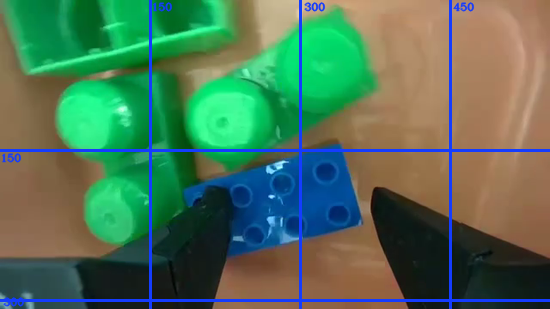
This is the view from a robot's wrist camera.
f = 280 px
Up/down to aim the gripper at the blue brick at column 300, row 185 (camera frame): up
